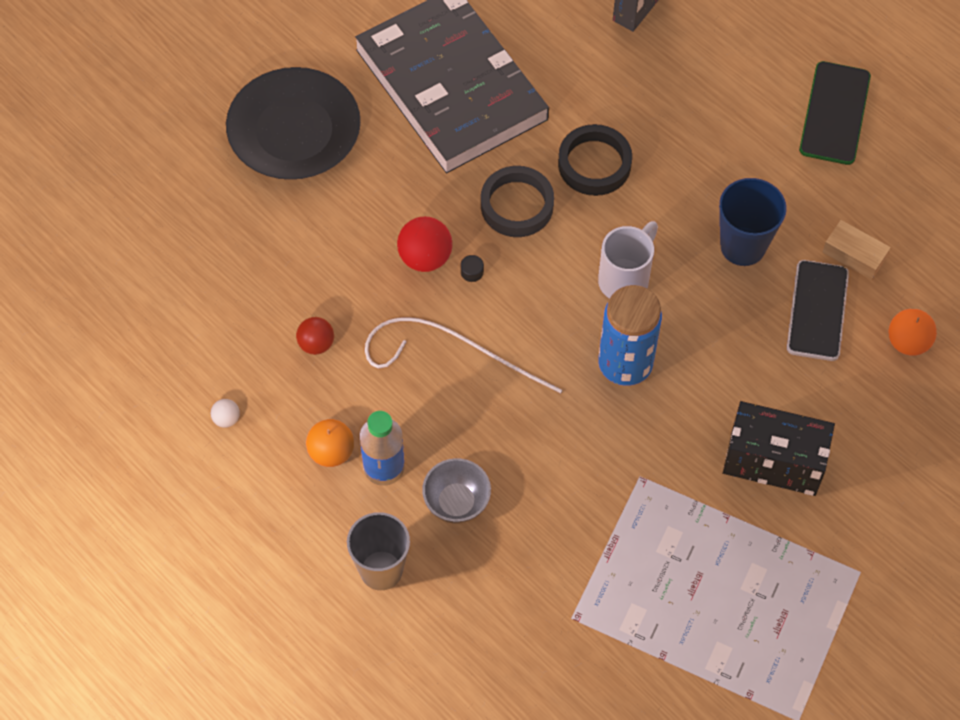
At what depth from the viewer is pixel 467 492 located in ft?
8.125

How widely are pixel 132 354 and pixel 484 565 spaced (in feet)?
1.779

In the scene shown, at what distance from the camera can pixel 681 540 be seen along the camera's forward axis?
2.453 meters

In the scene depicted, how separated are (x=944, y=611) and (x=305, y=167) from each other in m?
1.023

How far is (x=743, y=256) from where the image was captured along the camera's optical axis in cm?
260.2

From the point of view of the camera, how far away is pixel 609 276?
2.562 m

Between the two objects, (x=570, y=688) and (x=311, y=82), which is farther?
(x=311, y=82)

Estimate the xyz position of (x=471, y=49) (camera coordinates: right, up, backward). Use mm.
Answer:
(-12, 433, -2751)

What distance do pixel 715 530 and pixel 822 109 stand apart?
2.136ft

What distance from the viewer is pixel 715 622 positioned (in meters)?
2.404

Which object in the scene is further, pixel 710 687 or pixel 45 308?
pixel 45 308

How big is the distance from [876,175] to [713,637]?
0.711 meters

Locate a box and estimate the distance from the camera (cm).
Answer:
[778,448], 242.6 cm

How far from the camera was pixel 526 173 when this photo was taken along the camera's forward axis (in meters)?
2.668

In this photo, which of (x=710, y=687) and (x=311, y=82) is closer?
(x=710, y=687)

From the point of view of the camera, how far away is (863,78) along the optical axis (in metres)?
2.762

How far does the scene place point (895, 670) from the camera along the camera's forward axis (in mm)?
2378

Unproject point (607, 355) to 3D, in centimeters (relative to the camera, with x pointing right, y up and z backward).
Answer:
(16.1, 0.6, -249.8)
